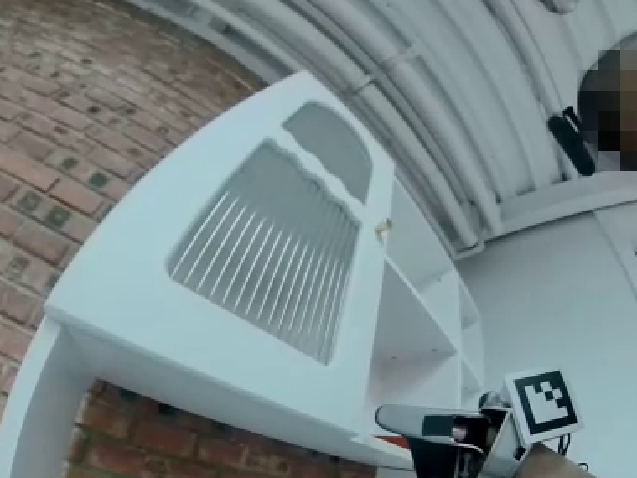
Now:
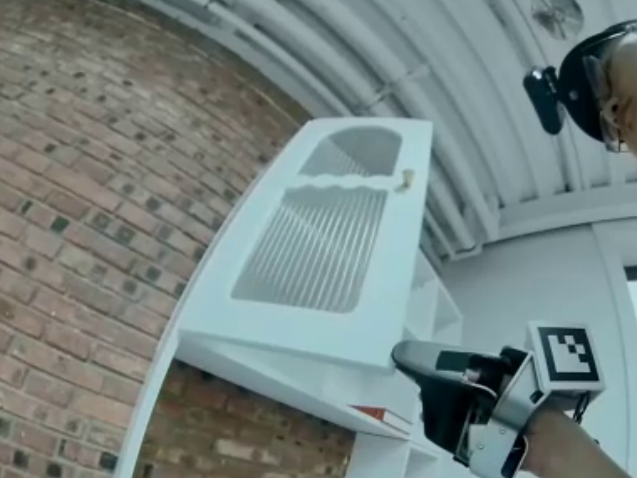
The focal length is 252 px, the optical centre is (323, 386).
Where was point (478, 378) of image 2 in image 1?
moved
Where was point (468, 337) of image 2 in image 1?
[487, 339]
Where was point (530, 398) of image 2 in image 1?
moved
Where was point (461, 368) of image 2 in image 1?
moved
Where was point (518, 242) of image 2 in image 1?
[521, 236]
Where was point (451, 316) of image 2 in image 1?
[472, 315]
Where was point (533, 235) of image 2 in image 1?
[535, 228]
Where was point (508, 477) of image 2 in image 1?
moved
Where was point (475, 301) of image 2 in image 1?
[483, 300]
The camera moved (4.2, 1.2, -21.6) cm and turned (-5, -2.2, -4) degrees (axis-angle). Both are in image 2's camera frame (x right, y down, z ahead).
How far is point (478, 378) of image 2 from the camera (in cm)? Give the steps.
Same point in image 1: it moved, so can't triangulate
Depth by eye ≈ 20.7 cm
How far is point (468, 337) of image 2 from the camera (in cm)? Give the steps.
Same point in image 1: (487, 339)
Lens distortion: too large to triangulate
Depth by eye ≈ 137.5 cm
